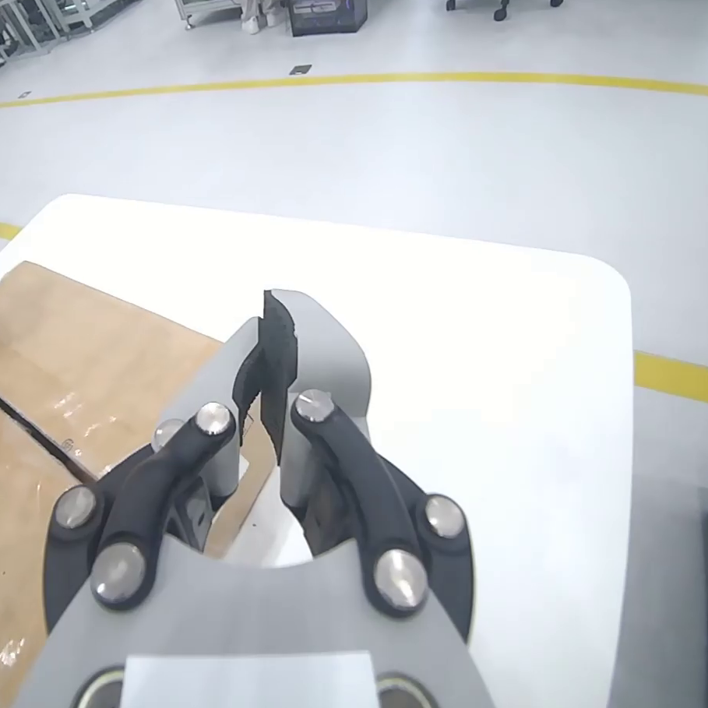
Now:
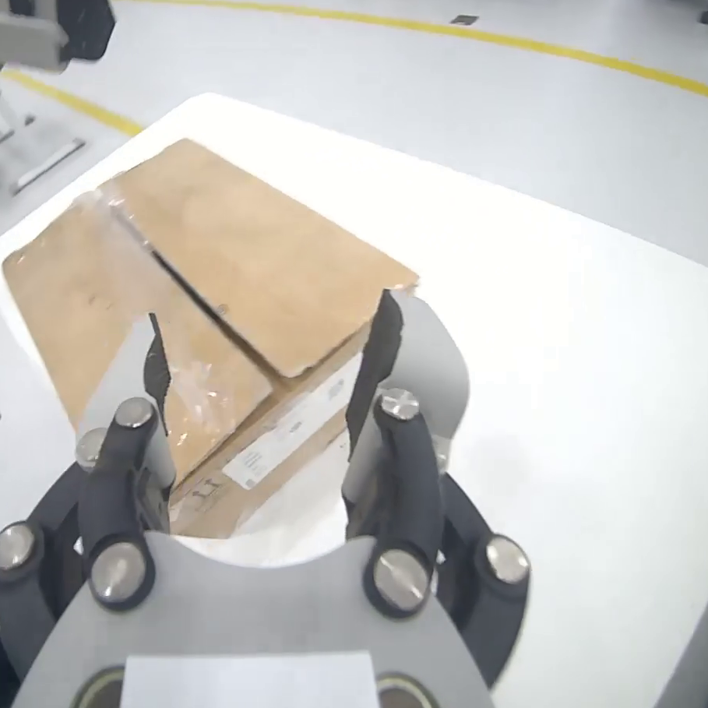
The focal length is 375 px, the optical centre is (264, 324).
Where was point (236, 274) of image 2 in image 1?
[78, 402]
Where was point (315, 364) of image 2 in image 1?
hidden
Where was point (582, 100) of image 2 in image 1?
[418, 113]
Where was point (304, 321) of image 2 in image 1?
[144, 435]
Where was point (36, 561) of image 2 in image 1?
on the gripper
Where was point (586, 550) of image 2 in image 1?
[494, 549]
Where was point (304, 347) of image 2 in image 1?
hidden
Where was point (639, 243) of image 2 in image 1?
[465, 244]
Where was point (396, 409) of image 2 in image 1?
moved
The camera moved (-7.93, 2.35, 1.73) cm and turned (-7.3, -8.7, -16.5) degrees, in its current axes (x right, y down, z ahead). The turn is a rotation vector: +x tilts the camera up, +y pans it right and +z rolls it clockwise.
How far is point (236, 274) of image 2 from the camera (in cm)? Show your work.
In image 1: (78, 402)
Lens distortion: small
Without the rotation = (78, 402) rotated by (7.3, 8.7, 16.5) degrees = (139, 307)
Shift in x = 139 - 236 = -97 px
Pixels from centre = 139 - 264 = -125 px
Depth = (focal length * move right - pixels from centre * move ahead) / shift = (375 * (-7.93) - (-125) * 1.73) / (-97) = (-2973.75 - (-216.25)) / (-97) = -2757.5 / (-97) = 28.4 cm
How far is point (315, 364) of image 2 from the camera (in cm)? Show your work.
In image 1: hidden, so can't triangulate
Depth by eye: about 22.8 cm
